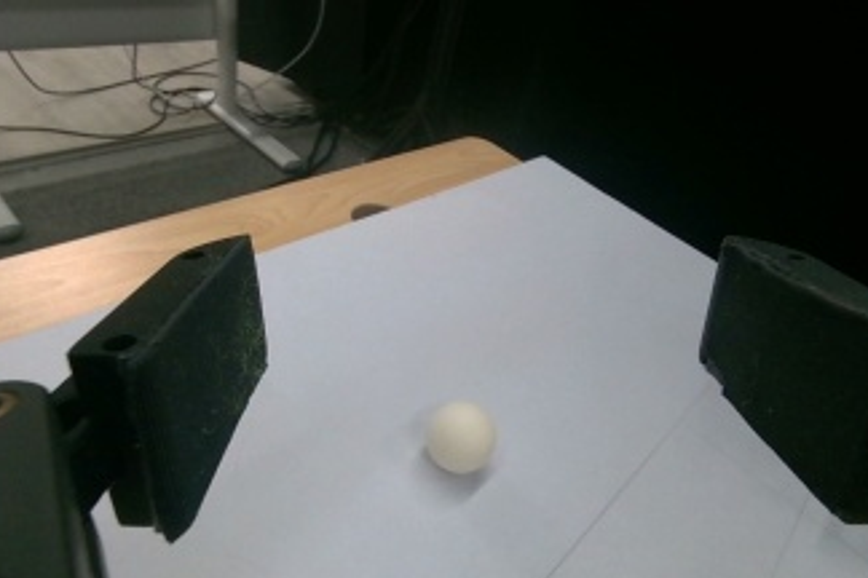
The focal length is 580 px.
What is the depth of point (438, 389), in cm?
38.1
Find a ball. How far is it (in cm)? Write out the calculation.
Location: (459, 437)
Opposite edges: (459, 402), (459, 474)
Size in the image = 474 - 402 = 72 px
True size ≈ 4.0 cm
Depth = focal length · true size / size in the image = 580 · 4.0 / 72 = 32.2 cm
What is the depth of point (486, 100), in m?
1.60
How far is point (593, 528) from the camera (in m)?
0.33
